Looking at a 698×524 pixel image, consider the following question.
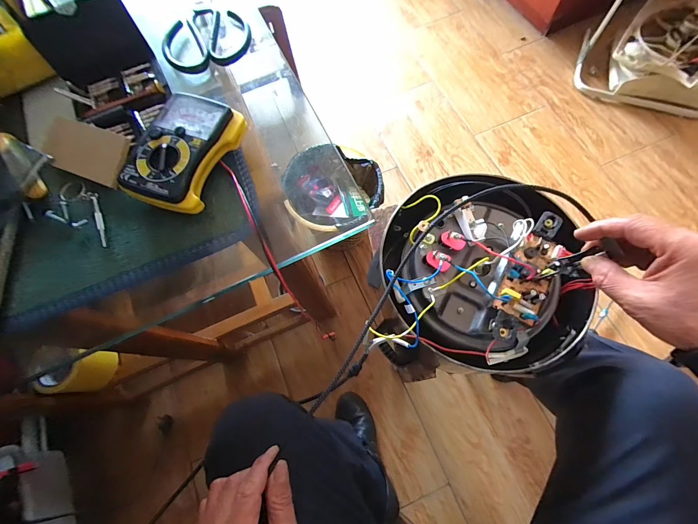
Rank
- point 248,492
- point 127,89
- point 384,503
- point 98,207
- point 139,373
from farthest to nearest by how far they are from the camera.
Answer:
point 139,373 → point 384,503 → point 127,89 → point 98,207 → point 248,492

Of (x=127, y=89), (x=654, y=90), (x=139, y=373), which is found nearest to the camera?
(x=127, y=89)

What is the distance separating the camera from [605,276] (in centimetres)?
29.3

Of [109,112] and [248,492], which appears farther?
[109,112]

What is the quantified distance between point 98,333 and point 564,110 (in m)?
1.491

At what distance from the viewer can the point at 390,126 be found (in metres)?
1.195

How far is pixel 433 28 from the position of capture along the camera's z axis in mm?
1347

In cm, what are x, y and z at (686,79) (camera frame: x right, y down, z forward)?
(102.0, -55.1, 93.4)

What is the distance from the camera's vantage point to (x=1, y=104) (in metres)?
0.367

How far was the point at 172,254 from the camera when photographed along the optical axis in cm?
29.5

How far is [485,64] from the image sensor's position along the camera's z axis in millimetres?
1246

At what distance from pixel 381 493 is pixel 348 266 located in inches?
23.36

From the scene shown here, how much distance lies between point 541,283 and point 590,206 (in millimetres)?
865

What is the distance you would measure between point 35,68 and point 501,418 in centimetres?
106.7

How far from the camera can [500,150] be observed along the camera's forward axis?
108.9cm

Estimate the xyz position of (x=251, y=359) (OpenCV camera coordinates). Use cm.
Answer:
(-27.7, 27.9, 90.7)

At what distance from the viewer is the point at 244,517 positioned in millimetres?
272

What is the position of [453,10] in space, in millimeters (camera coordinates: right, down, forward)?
(452, -1085, 1360)

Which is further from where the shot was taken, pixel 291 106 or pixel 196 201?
pixel 291 106

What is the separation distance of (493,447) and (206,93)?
951mm

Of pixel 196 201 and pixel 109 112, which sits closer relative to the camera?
pixel 196 201

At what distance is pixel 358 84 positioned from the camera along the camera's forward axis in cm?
130.2

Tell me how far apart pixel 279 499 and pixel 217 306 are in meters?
0.763
